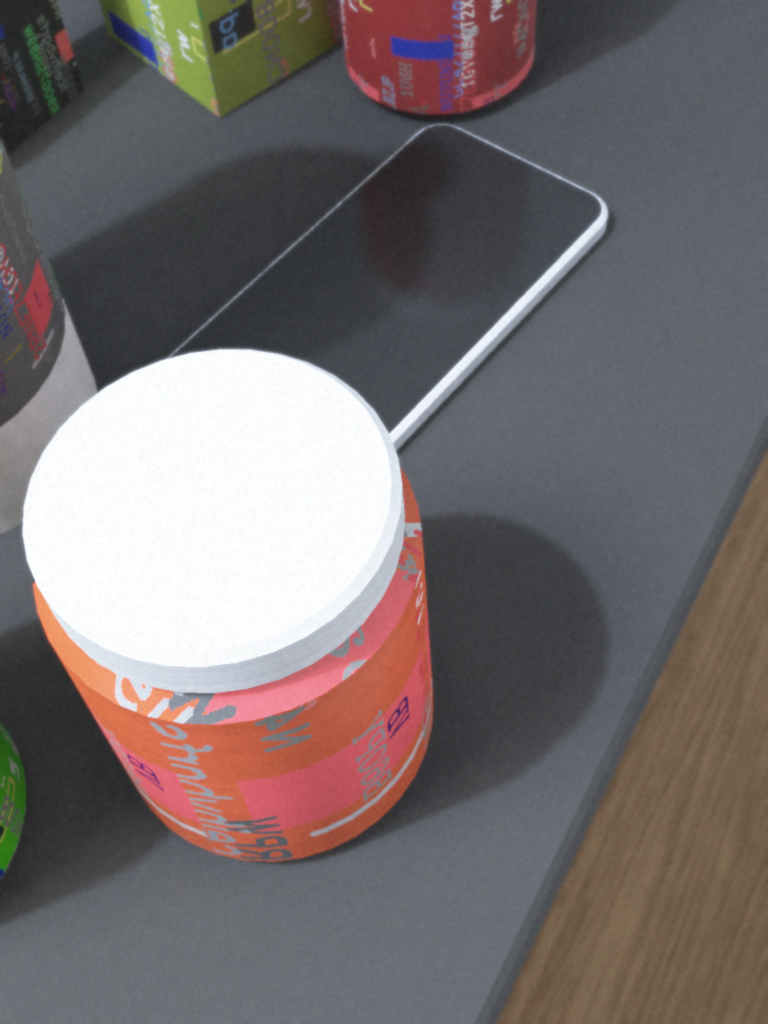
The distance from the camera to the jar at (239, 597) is 239 mm.
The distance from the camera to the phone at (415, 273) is 413 mm.
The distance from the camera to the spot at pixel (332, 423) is 259 mm.
